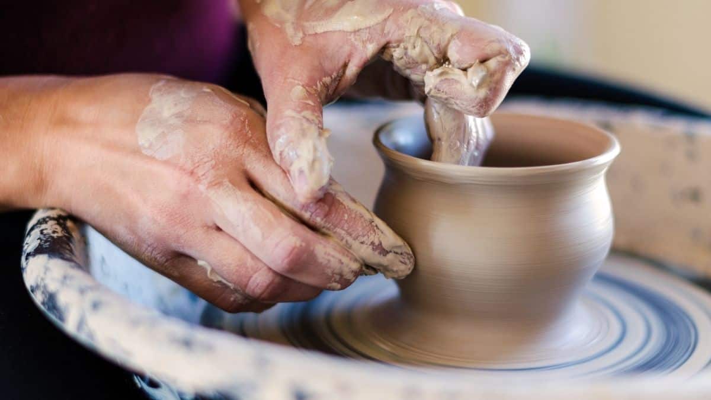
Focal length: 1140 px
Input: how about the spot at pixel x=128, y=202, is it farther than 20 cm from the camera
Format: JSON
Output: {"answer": true}
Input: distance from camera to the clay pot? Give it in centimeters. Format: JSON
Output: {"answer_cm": 55.0}
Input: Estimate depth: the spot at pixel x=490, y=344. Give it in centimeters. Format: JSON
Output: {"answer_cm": 56.7}
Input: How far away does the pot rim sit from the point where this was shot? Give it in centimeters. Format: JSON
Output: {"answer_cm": 53.6}
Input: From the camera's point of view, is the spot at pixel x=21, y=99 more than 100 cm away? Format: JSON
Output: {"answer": false}
